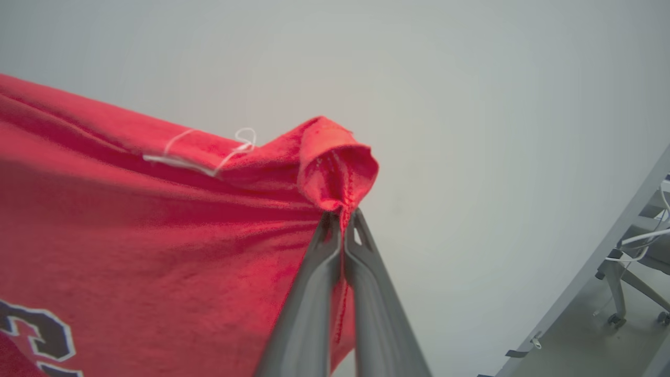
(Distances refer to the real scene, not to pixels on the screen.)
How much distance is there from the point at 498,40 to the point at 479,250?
0.321 m

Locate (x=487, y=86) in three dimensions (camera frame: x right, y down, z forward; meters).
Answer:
(0.210, -0.138, 0.346)

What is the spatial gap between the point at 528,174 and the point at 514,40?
19.1 cm

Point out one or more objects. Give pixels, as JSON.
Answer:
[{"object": "garment", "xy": [157, 236]}]

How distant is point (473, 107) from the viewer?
35.6cm

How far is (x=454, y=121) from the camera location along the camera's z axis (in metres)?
0.365

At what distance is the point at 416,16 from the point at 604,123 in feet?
1.027

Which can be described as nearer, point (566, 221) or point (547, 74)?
point (547, 74)

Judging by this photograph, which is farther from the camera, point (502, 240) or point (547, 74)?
point (502, 240)

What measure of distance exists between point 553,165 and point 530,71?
0.465 ft

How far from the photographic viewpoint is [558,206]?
396 millimetres

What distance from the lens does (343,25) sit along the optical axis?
0.346 m

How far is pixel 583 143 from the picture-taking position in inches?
14.20

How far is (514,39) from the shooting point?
1.075 ft

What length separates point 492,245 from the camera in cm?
43.2

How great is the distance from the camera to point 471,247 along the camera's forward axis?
43.4 centimetres

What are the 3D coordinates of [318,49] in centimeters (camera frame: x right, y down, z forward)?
(-2.1, -19.2, 35.7)
